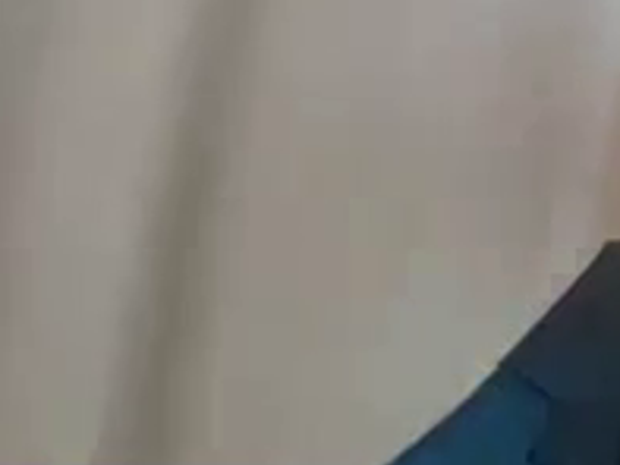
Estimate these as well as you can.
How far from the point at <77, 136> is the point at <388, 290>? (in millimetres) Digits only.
69

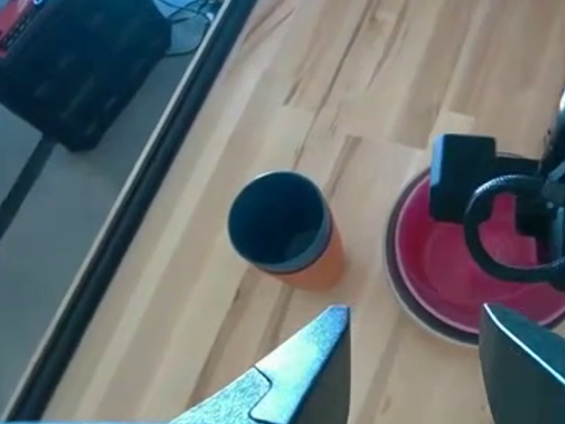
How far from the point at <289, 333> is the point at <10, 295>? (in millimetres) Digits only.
1403

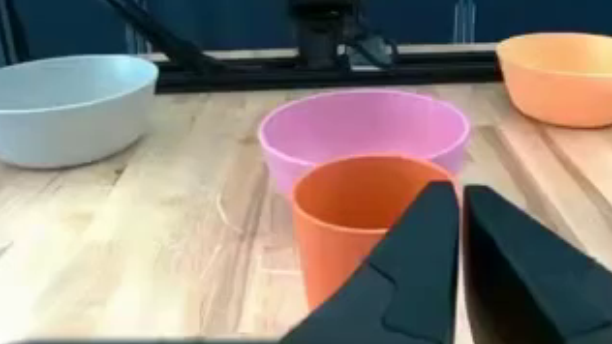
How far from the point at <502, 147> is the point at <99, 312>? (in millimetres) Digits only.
364

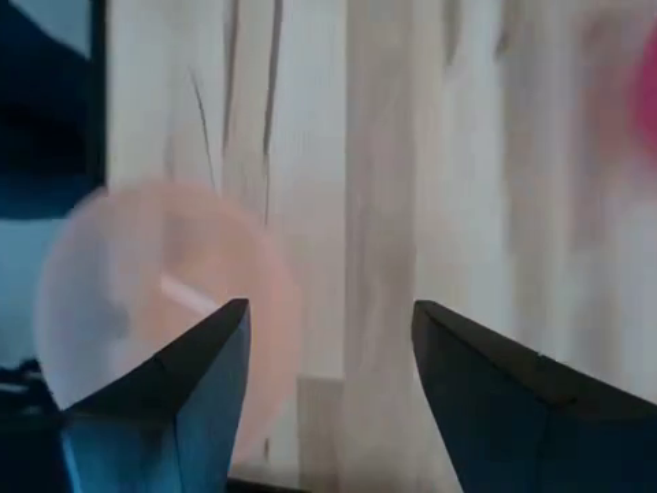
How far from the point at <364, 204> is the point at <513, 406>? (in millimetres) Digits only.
249

